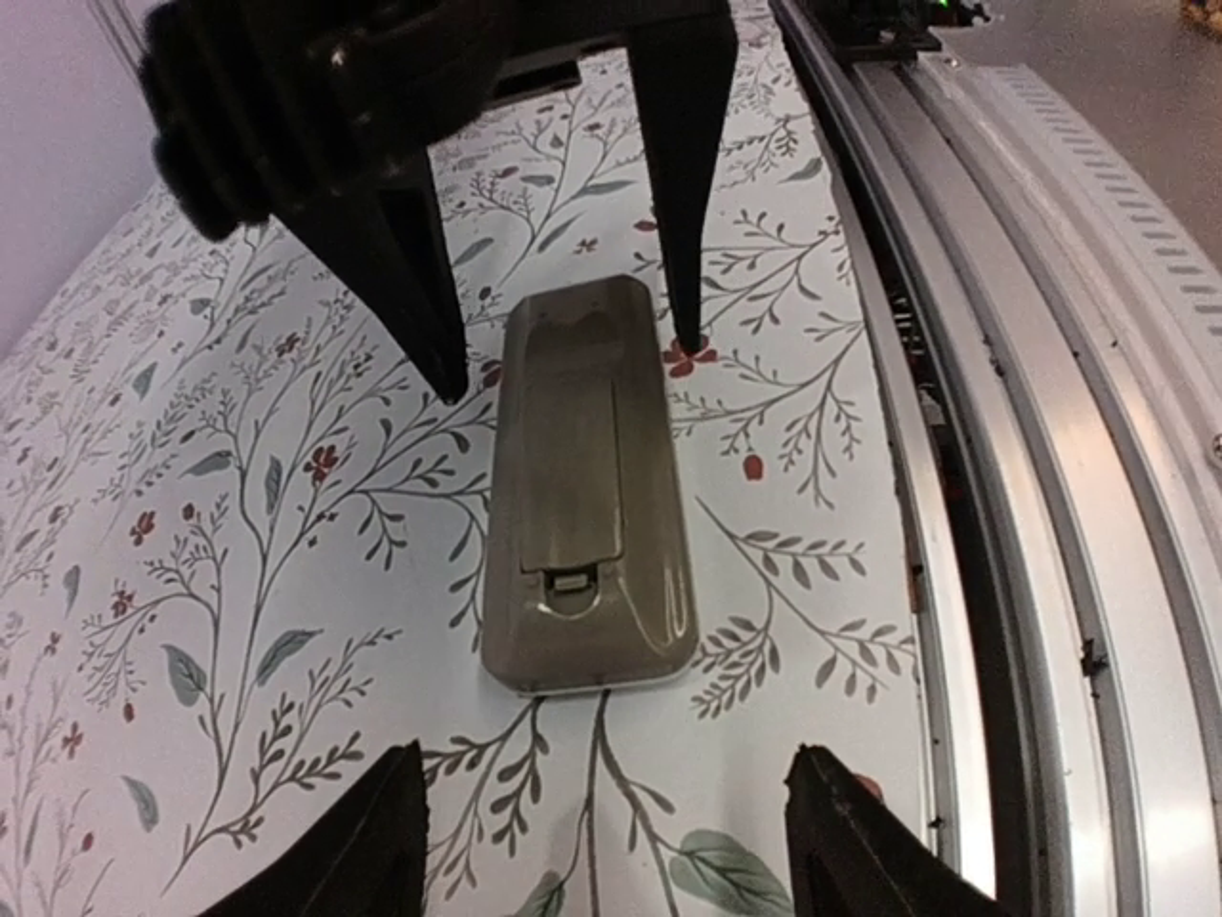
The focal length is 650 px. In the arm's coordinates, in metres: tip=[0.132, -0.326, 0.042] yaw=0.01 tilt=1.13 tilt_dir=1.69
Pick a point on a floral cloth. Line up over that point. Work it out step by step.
Floral cloth: at (243, 501)
Spot straight below the gripper: (651, 808)
Error right in the image: about -0.147 m
Error up in the image: about 0.101 m
Image right, in the arm's axes = (cos(yaw), sin(yaw)) = (cos(0.01), sin(0.01)) = (1.000, 0.010)
Image up, in the arm's axes = (-sin(yaw), cos(yaw)) = (-0.010, 1.000)
Move = error right * image right + error up * image up = -0.147 * (1.000, 0.010) + 0.101 * (-0.010, 1.000) = (-0.148, 0.100) m
New position = tip + move = (0.132, -0.326) + (-0.148, 0.100) = (-0.016, -0.226) m
Distance to move = sqrt((-0.148)^2 + 0.100^2) = 0.179 m
Lined up before moving (within 0.02 m)? 0.179 >= 0.02, so no
